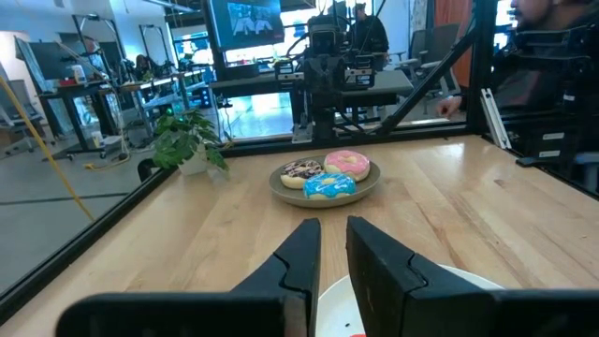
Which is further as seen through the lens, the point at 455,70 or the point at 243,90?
the point at 243,90

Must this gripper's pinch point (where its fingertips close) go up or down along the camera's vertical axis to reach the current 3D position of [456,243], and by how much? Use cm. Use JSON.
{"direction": "down", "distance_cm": 6.4}

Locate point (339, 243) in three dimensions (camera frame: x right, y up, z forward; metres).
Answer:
(0.046, -0.088, 0.371)

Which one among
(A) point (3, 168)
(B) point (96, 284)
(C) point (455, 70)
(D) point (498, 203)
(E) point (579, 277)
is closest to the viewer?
(E) point (579, 277)

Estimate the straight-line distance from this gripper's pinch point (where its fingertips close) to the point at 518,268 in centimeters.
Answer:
29.5

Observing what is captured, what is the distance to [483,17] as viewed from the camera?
24.12 inches

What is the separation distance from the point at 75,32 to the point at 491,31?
4.366m

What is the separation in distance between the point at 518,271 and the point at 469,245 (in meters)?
0.052

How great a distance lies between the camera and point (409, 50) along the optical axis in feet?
10.120

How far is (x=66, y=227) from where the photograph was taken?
6.597 ft

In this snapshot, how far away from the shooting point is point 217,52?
1090mm

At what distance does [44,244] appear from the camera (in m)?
1.830

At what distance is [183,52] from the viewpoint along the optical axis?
12.410ft

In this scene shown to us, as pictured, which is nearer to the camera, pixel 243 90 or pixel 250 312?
pixel 250 312

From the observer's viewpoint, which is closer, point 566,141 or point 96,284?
point 96,284

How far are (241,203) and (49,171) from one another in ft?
11.761

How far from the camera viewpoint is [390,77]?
1.184m

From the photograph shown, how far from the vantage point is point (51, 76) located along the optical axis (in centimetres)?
317.2

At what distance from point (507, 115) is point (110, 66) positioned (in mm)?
3950

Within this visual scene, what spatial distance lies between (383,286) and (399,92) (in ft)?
3.527

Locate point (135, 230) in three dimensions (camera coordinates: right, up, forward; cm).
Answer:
(-25.3, -9.0, 45.7)

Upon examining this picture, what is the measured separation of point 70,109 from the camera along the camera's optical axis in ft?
10.222

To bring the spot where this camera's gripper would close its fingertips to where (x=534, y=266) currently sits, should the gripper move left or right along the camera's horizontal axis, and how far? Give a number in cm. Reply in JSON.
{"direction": "right", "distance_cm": 22.4}

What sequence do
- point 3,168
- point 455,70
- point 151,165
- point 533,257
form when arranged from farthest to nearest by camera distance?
1. point 3,168
2. point 455,70
3. point 151,165
4. point 533,257

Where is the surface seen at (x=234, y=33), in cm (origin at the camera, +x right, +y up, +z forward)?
(-24.8, 50.8, 110.8)

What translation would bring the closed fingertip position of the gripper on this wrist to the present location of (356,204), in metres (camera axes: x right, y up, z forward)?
(0.071, -0.030, 0.343)

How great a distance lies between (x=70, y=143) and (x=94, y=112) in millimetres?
434
